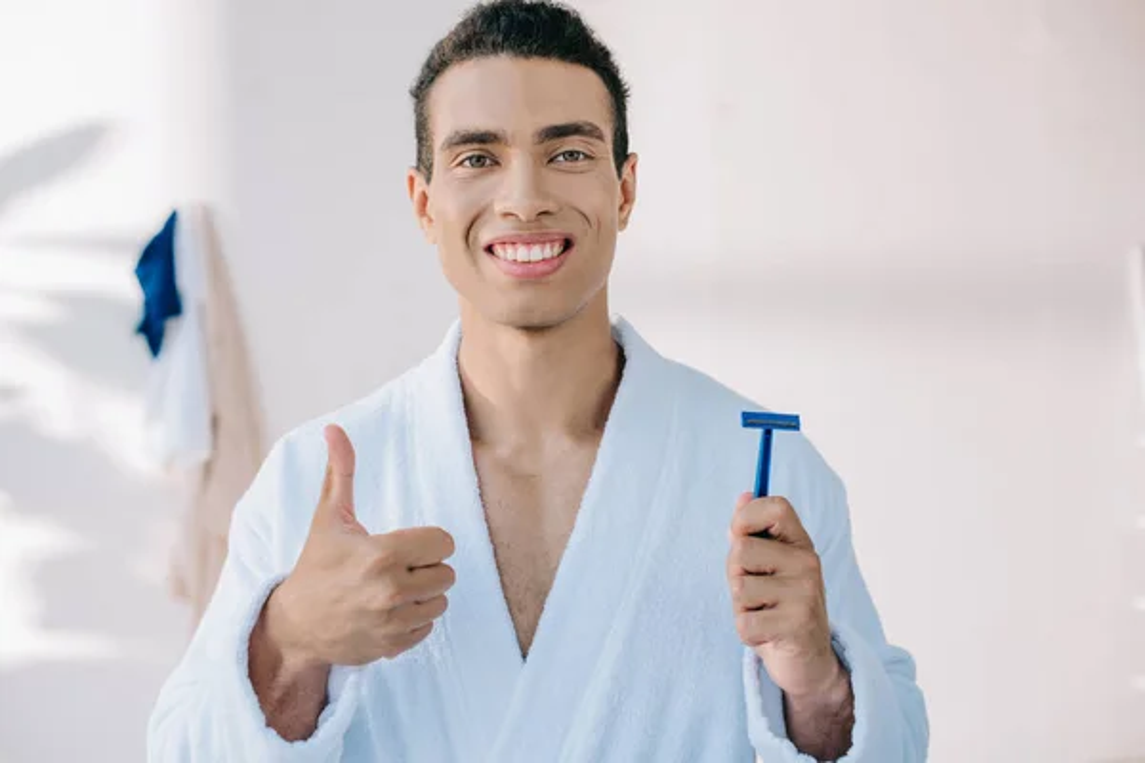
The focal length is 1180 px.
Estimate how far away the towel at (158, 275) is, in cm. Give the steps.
Edge pixels: (176, 211), (153, 357)
Physical span: about 33.4 cm
Span in pixels = sqrt((176 - 153)^2 + (357 - 211)^2) = 148 px
Depth = focal length * physical span / span in pixels = 1180 * 33.4 / 148 = 266.3 cm
